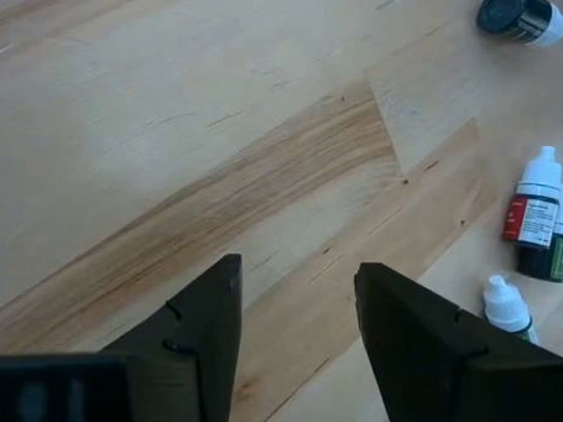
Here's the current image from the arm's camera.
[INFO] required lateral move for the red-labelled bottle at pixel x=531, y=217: right
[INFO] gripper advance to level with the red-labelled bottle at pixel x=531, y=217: 0.071 metres
